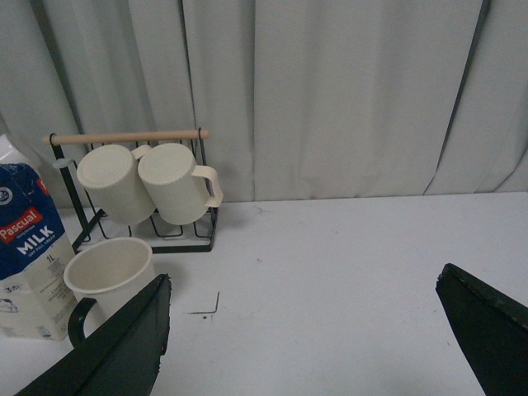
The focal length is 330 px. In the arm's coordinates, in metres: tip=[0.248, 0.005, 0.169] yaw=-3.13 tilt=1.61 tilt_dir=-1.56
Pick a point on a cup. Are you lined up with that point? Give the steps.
Cup: pixel (107, 276)
Going straight down, the gripper lands: below the image
Gap right in the image ≈ -0.212 m
Gap up in the image ≈ 0.243 m
Image right, in the arm's axes = (cos(yaw), sin(yaw)) = (cos(-3.13), sin(-3.13)) = (-1.000, -0.012)
Image up, in the arm's axes = (-sin(yaw), cos(yaw)) = (0.012, -1.000)
Move = gap right · image right + gap up · image up = -0.212 · (-1.000, -0.012) + 0.243 · (0.012, -1.000) = (0.215, -0.240) m
Target = tip + move = (0.248, 0.005) + (0.215, -0.240) = (0.463, -0.235) m
Distance to move = √(0.215² + (-0.240)²) = 0.322 m
Lined up (within 0.02 m)? 0.322 ≥ 0.02, so no
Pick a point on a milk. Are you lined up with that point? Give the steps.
Milk: pixel (29, 247)
Going straight down, the gripper lands: below the image
Gap right in the image ≈ -0.252 m
Gap up in the image ≈ 0.195 m
Image right, in the arm's axes = (cos(yaw), sin(yaw)) = (cos(-3.13), sin(-3.13)) = (-1.000, -0.012)
Image up, in the arm's axes = (-sin(yaw), cos(yaw)) = (0.012, -1.000)
Move = gap right · image right + gap up · image up = -0.252 · (-1.000, -0.012) + 0.195 · (0.012, -1.000) = (0.254, -0.192) m
Target = tip + move = (0.248, 0.005) + (0.254, -0.192) = (0.502, -0.187) m
Distance to move = √(0.254² + (-0.192)²) = 0.318 m
Lined up (within 0.02 m)? 0.318 ≥ 0.02, so no
